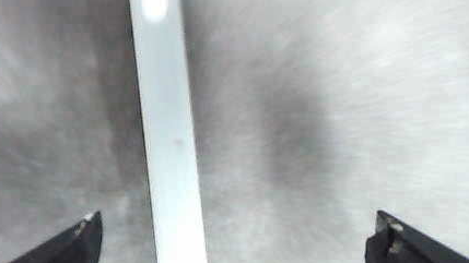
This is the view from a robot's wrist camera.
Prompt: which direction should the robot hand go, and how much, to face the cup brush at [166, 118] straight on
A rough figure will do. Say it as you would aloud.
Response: Left three centimetres, up one centimetre.

